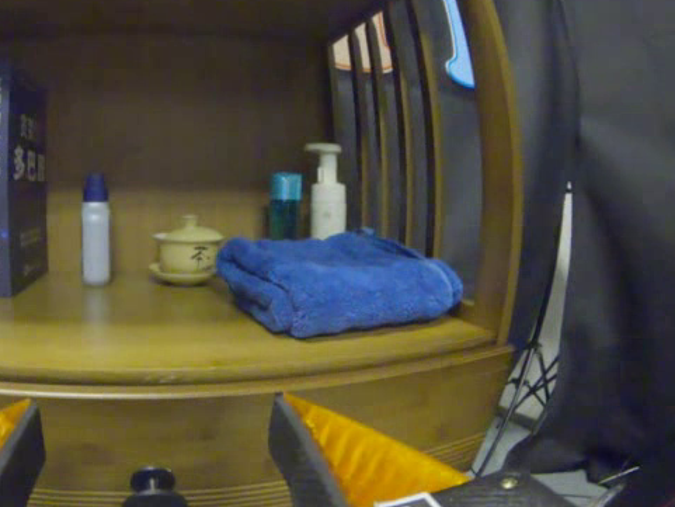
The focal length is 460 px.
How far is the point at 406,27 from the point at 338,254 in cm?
29.4

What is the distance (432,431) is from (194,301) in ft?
0.84

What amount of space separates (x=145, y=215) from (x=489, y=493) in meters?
0.56

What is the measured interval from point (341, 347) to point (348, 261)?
111mm

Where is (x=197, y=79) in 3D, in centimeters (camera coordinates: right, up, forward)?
(-17.5, 27.1, 56.0)

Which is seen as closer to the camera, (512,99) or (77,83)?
(512,99)

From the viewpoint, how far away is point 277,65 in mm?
604

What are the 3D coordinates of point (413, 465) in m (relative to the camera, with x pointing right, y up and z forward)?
(0.026, -0.063, 0.110)

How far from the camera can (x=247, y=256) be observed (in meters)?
0.40

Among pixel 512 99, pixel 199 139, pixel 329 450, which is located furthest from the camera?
pixel 199 139

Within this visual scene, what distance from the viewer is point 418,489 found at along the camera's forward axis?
0.325ft

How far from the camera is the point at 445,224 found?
1.436 ft

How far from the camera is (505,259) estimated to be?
35.2cm

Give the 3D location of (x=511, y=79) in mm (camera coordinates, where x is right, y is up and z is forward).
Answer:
(156, 151, 334)

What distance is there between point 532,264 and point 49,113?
38.14 inches

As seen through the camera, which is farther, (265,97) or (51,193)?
(265,97)

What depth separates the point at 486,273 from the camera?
37.2 centimetres

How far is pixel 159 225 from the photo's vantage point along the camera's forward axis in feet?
1.85

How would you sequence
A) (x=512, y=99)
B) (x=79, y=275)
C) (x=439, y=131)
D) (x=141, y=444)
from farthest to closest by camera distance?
(x=79, y=275)
(x=439, y=131)
(x=512, y=99)
(x=141, y=444)

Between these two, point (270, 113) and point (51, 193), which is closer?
point (51, 193)

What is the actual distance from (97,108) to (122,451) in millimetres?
490

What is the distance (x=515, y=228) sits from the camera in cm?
34.7

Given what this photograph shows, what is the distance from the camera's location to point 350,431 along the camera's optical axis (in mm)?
131
